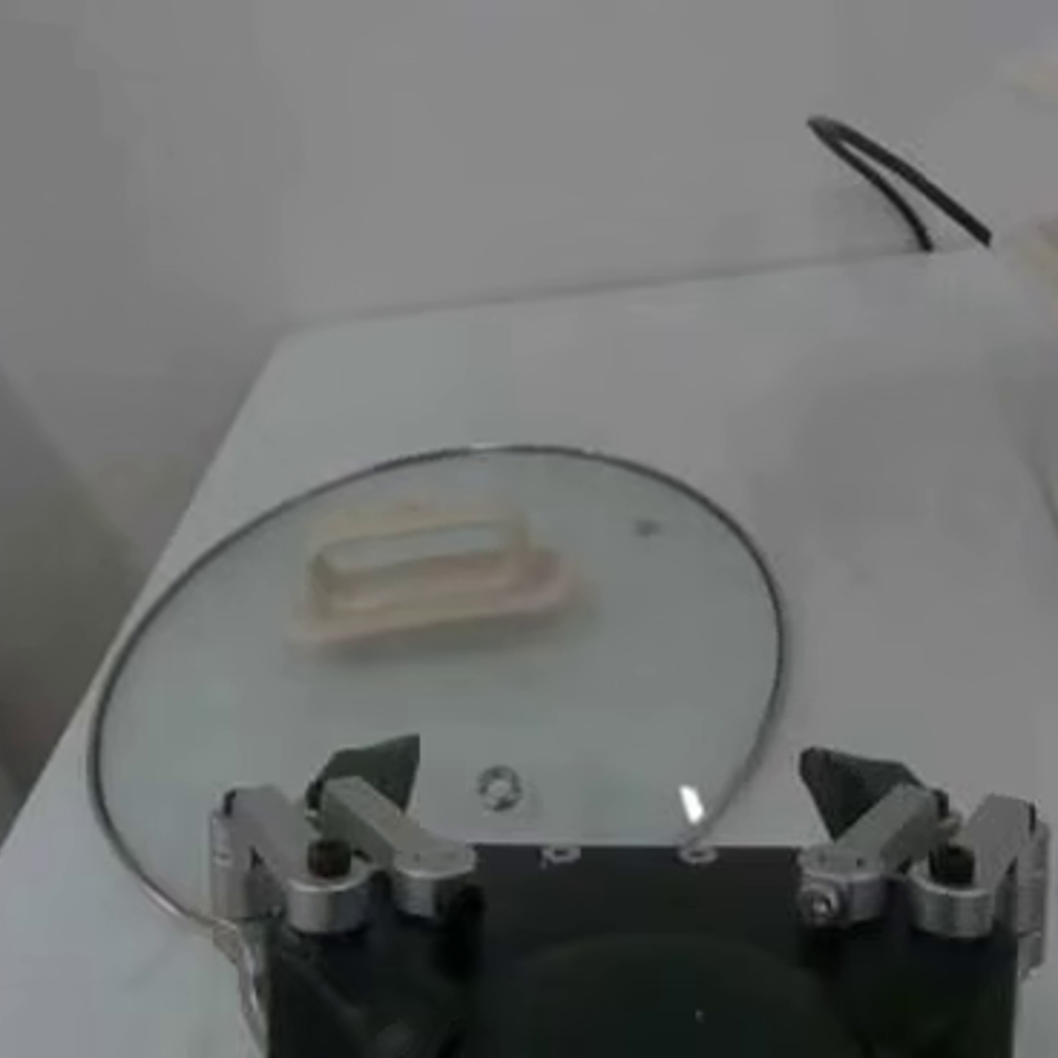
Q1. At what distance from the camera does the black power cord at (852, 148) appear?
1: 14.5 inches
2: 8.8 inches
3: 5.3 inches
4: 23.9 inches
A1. 4

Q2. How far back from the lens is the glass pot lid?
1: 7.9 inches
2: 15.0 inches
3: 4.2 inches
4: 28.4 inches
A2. 2

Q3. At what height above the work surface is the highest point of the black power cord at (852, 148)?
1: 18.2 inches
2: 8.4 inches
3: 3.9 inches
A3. 3

